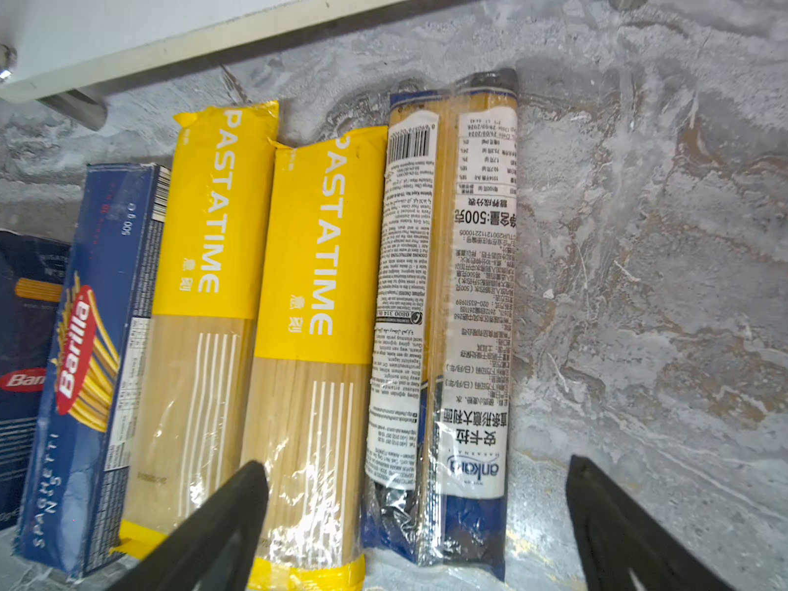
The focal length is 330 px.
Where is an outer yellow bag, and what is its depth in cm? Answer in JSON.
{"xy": [190, 417], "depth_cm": 21.6}
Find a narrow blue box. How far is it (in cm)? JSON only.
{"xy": [76, 483], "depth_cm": 21.5}
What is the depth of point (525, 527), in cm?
19.0
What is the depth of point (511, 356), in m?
0.19
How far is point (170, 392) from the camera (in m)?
0.22
